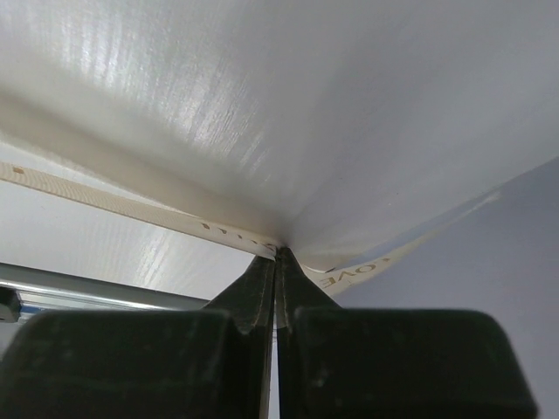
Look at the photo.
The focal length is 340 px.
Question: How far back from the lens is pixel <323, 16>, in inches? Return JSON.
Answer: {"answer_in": 2.5}

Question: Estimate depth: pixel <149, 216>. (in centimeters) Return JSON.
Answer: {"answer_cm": 13.7}

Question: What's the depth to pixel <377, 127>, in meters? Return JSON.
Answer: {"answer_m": 0.090}

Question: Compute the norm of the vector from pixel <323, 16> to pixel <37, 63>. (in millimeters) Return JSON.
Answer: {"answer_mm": 65}

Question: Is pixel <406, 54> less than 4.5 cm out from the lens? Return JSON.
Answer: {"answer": false}

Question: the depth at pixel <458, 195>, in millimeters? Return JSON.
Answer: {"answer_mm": 120}

